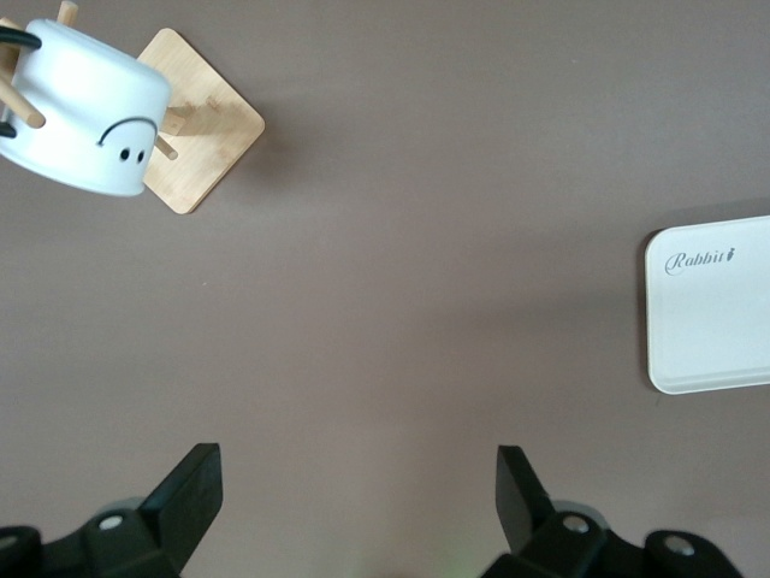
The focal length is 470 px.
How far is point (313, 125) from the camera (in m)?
0.570
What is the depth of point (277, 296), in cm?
60.8
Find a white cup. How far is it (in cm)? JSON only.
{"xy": [102, 101], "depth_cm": 29.9}
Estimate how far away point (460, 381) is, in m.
0.625
